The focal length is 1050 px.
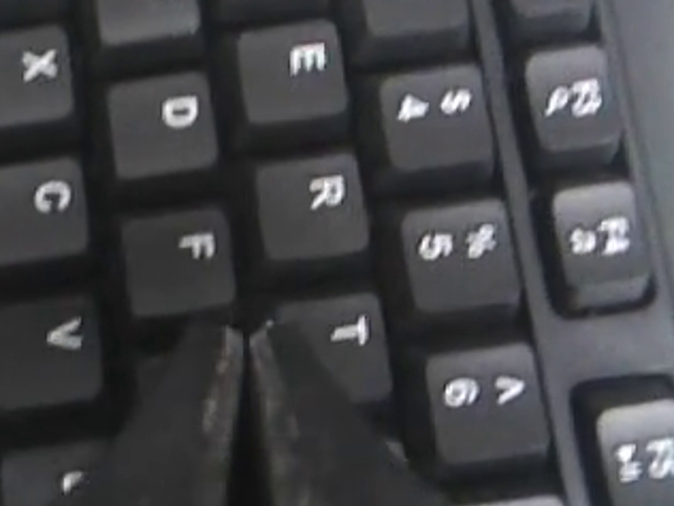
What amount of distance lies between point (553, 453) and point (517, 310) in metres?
0.019

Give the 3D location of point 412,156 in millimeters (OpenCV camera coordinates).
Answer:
(10, -13, 145)

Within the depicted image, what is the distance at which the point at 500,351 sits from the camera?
0.468 feet

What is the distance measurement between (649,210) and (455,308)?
30 millimetres

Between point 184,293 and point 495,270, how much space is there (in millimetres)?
42

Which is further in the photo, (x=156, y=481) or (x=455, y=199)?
(x=455, y=199)

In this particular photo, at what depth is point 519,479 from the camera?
14.3cm

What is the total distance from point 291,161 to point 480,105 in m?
0.027

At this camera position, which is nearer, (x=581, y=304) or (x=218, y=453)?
(x=218, y=453)

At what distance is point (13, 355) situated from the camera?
13.8 centimetres

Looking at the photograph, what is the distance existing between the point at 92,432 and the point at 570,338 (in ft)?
0.212

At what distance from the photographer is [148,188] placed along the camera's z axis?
0.142 meters

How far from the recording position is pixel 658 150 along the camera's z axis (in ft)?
0.493

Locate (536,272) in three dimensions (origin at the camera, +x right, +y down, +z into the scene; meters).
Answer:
(0.027, 0.002, 0.147)

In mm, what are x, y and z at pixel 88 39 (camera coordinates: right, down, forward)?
(-35, -30, 145)

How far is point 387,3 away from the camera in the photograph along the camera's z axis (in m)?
0.147

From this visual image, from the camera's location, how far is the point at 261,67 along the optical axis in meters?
0.145

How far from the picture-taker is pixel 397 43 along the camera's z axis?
14.7cm

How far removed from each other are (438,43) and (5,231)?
0.215 feet

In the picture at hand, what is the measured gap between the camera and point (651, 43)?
15.2cm

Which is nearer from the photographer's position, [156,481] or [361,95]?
[156,481]
